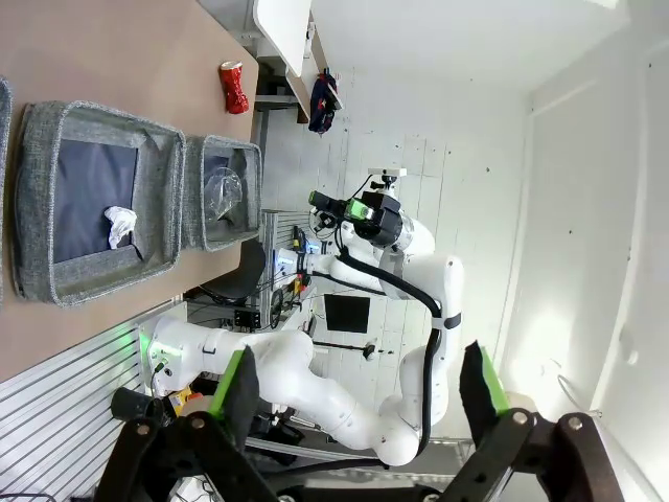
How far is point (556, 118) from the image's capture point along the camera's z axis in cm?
264.2

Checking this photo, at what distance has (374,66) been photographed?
336.0 cm

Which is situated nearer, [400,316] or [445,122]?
[445,122]

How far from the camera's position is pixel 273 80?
324.2 cm

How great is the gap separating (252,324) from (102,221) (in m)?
1.593

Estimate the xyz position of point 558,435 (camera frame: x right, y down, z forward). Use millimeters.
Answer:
(63, 51, 87)

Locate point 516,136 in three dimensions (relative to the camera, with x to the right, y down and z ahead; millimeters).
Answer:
(1753, -1176, 3330)

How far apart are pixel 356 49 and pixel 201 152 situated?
288.9 centimetres

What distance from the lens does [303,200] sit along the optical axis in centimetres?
378.2

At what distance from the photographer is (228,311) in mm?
2044

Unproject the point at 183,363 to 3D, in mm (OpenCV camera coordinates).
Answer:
(-381, 263, 852)

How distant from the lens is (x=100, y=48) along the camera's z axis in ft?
1.288

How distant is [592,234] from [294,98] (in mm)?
2541

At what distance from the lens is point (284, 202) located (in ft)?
12.522

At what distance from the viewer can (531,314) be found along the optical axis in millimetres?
3003

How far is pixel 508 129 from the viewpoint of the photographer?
3.331 metres

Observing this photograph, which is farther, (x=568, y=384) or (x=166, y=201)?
(x=568, y=384)

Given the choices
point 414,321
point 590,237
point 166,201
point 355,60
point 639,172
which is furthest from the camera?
point 414,321

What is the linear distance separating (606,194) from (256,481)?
8.188ft

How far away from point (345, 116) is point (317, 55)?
1069 millimetres

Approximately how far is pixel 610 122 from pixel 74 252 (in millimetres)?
2586

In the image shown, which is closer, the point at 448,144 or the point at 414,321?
the point at 448,144

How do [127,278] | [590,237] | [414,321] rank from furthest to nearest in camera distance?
1. [414,321]
2. [590,237]
3. [127,278]
